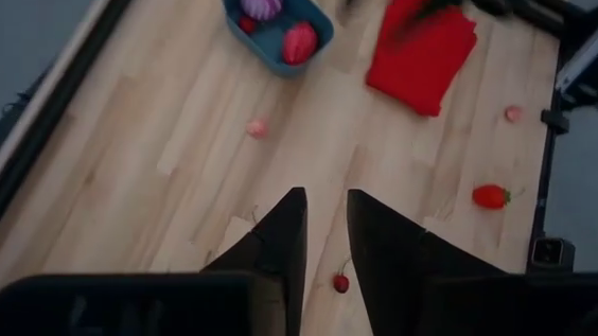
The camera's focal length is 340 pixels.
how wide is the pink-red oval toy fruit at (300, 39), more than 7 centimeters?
No
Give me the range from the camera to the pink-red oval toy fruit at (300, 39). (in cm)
49
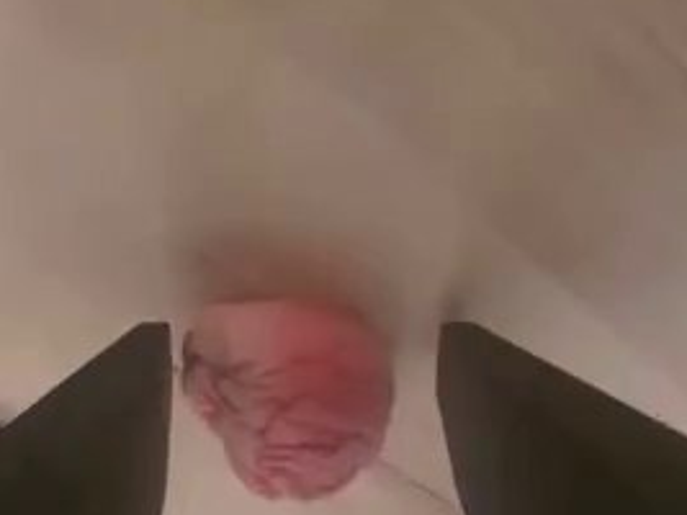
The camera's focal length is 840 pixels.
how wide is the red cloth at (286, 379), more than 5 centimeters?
No
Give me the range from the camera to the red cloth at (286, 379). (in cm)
10
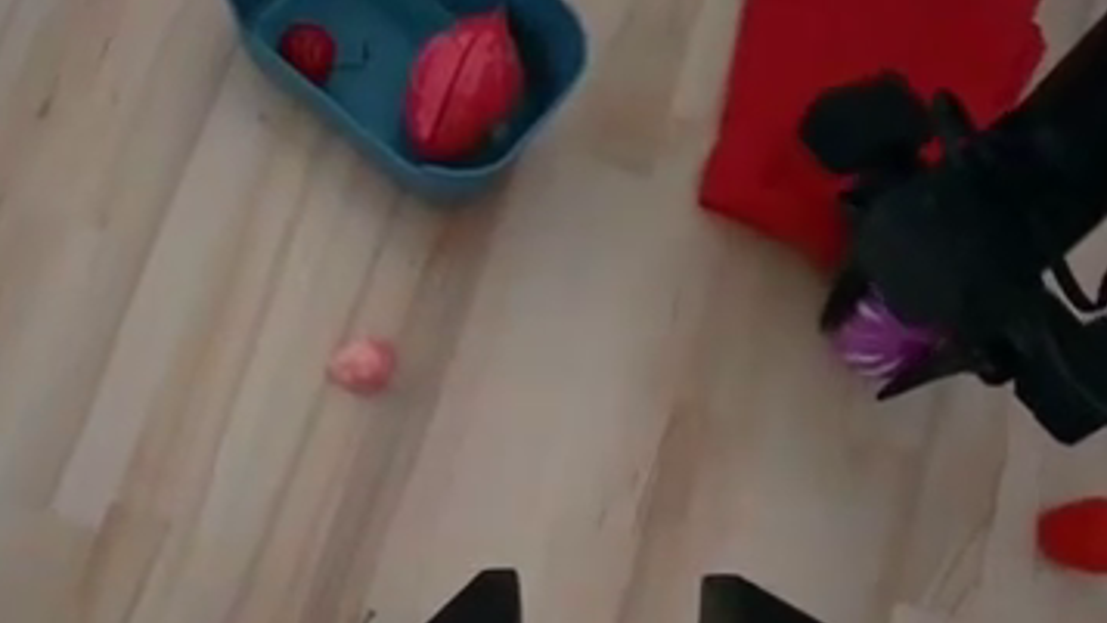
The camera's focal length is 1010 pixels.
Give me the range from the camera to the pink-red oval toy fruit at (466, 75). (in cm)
45
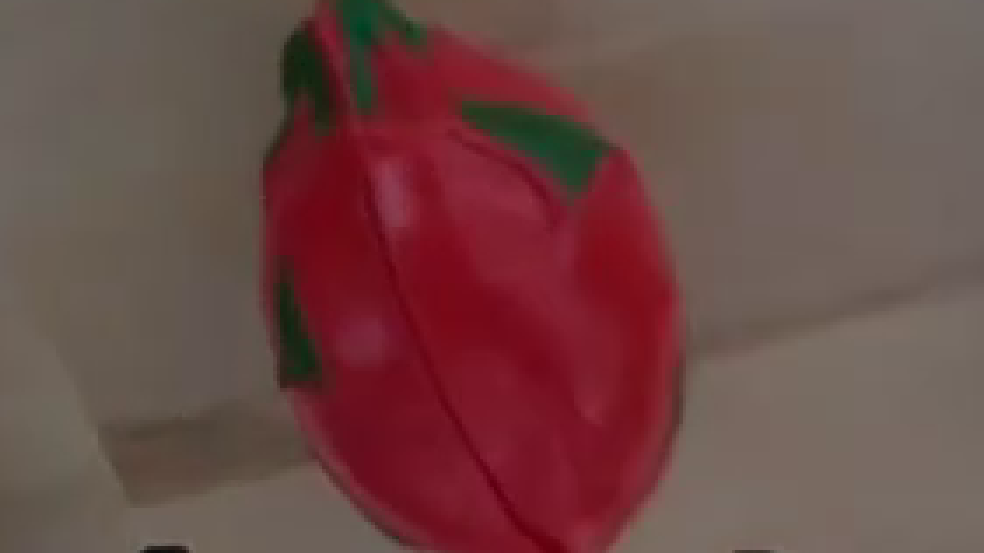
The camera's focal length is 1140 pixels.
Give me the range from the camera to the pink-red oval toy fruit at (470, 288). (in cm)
11
